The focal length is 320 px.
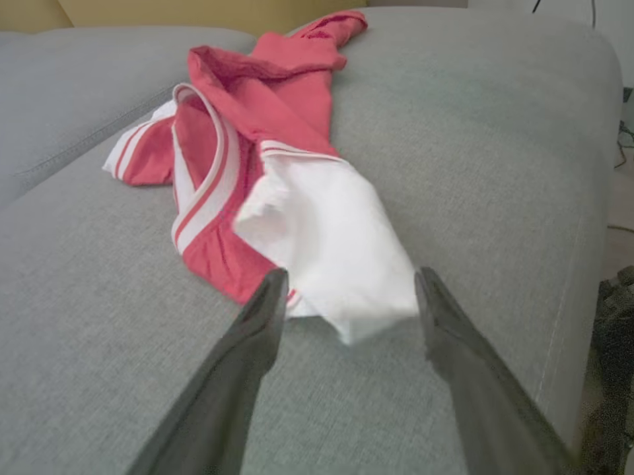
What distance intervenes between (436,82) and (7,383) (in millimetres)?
364

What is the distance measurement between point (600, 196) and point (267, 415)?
8.80 inches

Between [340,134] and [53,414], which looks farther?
[340,134]

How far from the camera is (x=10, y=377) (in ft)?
0.577

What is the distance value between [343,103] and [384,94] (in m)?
0.037

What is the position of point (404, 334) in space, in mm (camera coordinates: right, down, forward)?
(40, 45, 144)

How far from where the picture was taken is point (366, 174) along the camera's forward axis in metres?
0.218

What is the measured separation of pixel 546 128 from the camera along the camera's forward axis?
216mm

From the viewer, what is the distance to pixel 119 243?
22.7 cm

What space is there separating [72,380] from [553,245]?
26.0cm

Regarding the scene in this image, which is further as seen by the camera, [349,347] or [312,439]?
[349,347]

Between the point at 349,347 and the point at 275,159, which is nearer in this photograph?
the point at 349,347

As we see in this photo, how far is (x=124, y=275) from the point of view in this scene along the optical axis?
0.208m

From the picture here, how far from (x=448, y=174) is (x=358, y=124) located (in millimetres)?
93

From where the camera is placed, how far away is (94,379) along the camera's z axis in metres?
0.166

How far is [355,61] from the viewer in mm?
353

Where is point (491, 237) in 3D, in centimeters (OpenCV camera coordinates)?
(9.5, 0.0, 16.8)

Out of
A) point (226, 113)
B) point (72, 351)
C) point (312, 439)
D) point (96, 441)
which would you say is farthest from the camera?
point (226, 113)

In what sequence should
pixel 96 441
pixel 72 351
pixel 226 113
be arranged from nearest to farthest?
pixel 96 441 → pixel 72 351 → pixel 226 113

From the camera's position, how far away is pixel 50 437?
0.152 metres

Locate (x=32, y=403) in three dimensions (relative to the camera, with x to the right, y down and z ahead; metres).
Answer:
(-0.143, 0.084, 0.165)

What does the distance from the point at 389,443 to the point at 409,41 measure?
0.402 meters

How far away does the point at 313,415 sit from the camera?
0.131 metres
